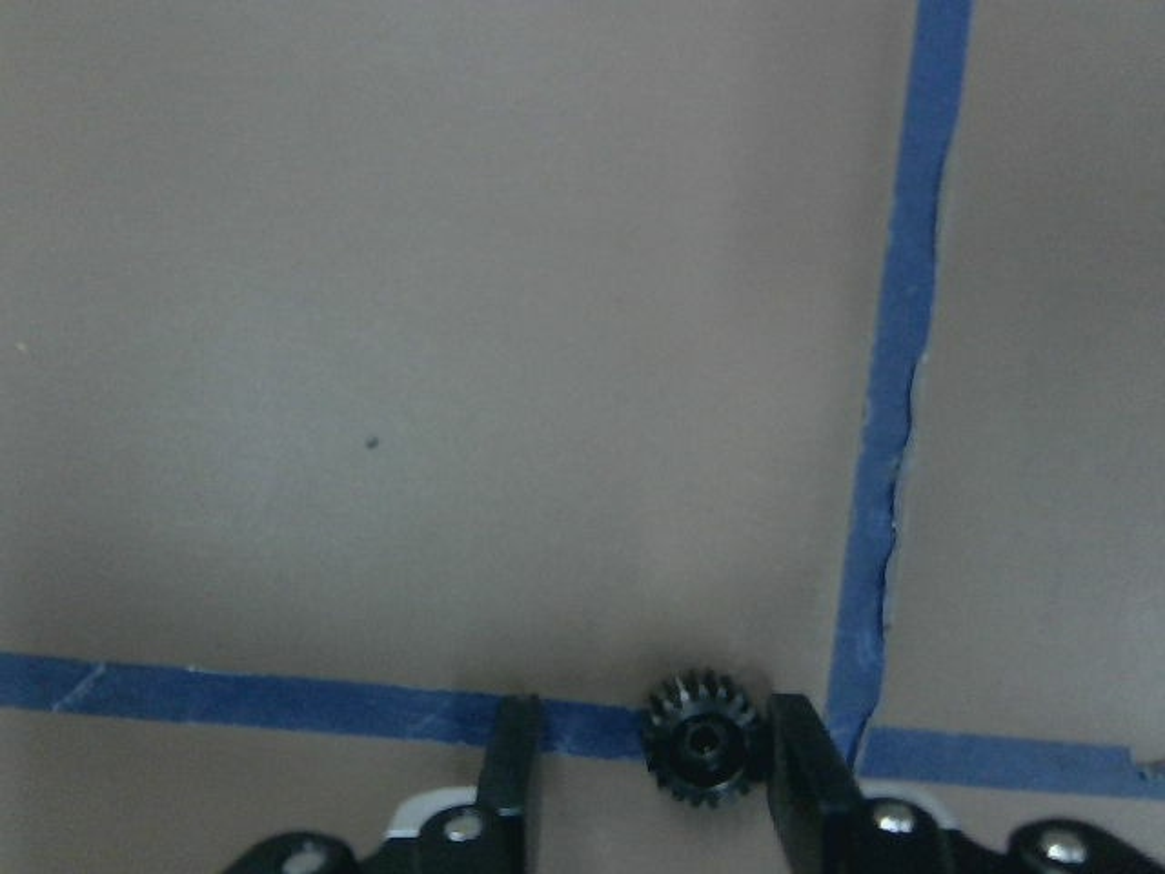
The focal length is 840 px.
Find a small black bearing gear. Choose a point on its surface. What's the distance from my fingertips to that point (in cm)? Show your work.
Where the fingertips would meet: pixel (652, 743), depth ≈ 16.0 cm
Small black bearing gear: pixel (705, 738), depth ≈ 14.8 cm
Forward = object depth − fingertip depth = 14.8 − 16.0 = -1.2 cm
Right of the fingertips ≈ 0.8 cm
Down from the fingertips ≈ -0.5 cm
Distance = √(forward² + right² + down²) = √((-1.2)² + 0.8² + (-0.5)²) = 1.5 cm
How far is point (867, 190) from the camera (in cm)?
15.1
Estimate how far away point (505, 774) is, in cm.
12.7
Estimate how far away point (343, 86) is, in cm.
14.7
